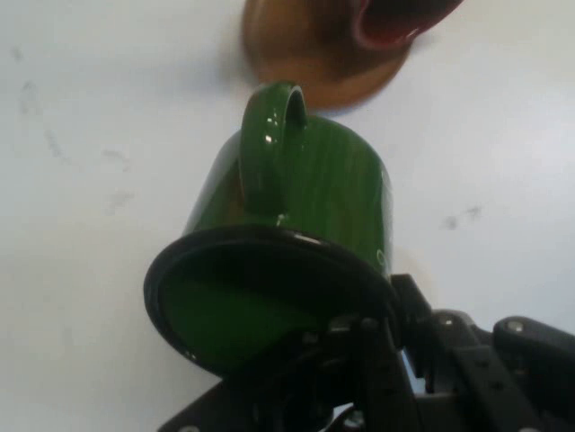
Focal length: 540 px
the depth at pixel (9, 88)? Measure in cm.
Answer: Approx. 51.3 cm
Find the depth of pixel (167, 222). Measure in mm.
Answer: Approx. 472 mm
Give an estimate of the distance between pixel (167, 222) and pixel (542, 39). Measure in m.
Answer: Approx. 0.337 m
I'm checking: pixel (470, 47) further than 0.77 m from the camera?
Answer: Nope
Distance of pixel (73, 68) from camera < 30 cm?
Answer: Nope
